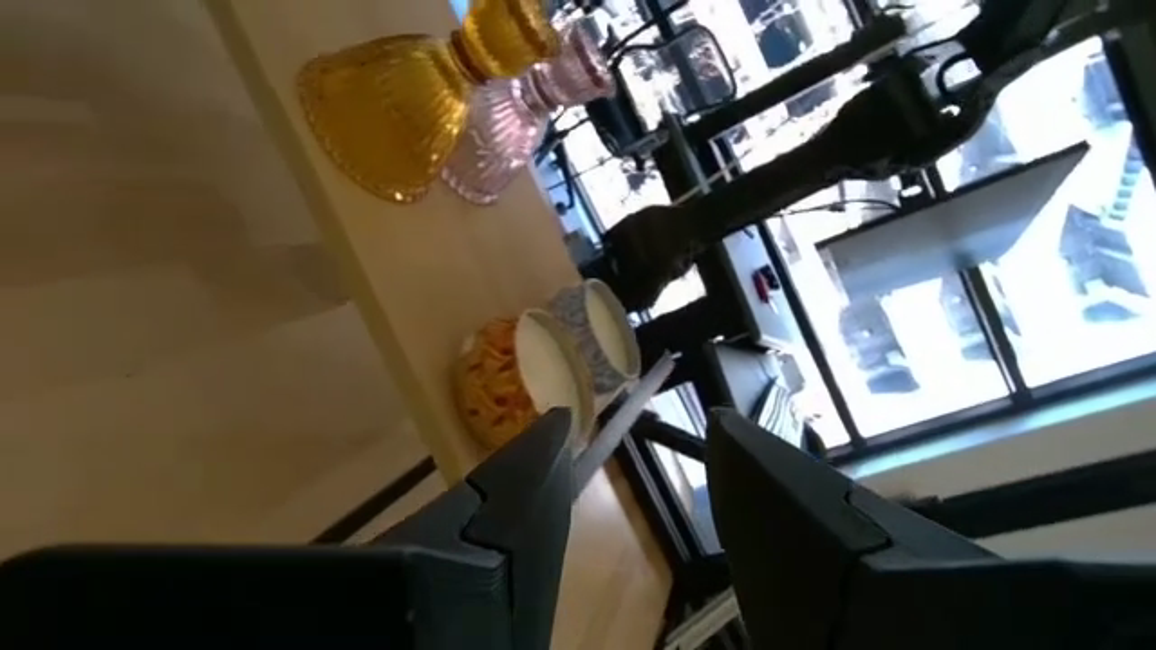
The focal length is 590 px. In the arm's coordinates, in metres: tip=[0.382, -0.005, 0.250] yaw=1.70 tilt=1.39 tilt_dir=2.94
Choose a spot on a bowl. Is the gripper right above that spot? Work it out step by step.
Bowl: at (524, 372)
Going straight down, the gripper lands: left of the picture
Gap right in the picture ≈ 0.047 m
Gap up in the picture ≈ 0.087 m
Picture right, in the arm's axes = (cos(yaw), sin(yaw)) = (cos(1.70), sin(1.70)) = (-0.129, 0.992)
Picture up, in the arm's axes = (-sin(yaw), cos(yaw)) = (-0.992, -0.129)
Move = gap right × picture right + gap up × picture up = 0.047 × (-0.129, 0.992) + 0.087 × (-0.992, -0.129) = (-0.092, 0.035) m
New position = tip + move = (0.382, -0.005) + (-0.092, 0.035) = (0.290, 0.030) m
Distance to move = √((-0.092)² + 0.035²) = 0.098 m
Lined up (within 0.02 m)? 0.098 ≥ 0.02, so no
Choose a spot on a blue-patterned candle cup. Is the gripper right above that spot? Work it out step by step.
Blue-patterned candle cup: at (587, 309)
Going straight down, the gripper lands: left of the picture
Gap right in the picture ≈ 0.085 m
Gap up in the picture ≈ 0.160 m
Picture right, in the arm's axes = (cos(yaw), sin(yaw)) = (cos(1.70), sin(1.70)) = (-0.129, 0.992)
Picture up, in the arm's axes = (-sin(yaw), cos(yaw)) = (-0.992, -0.129)
Move = gap right × picture right + gap up × picture up = 0.085 × (-0.129, 0.992) + 0.160 × (-0.992, -0.129) = (-0.170, 0.064) m
New position = tip + move = (0.382, -0.005) + (-0.170, 0.064) = (0.212, 0.059) m
Distance to move = √((-0.170)² + 0.064²) = 0.182 m
Lined up (within 0.02 m)? 0.182 ≥ 0.02, so no
